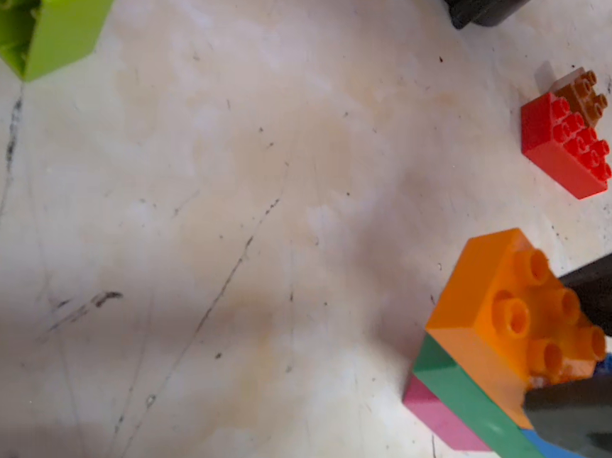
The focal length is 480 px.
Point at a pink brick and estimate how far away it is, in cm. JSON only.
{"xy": [454, 432], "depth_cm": 17.2}
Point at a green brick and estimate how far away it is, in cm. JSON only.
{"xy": [439, 373], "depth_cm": 14.6}
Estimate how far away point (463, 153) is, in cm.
23.3
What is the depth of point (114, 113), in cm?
12.6
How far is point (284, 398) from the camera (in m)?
0.14
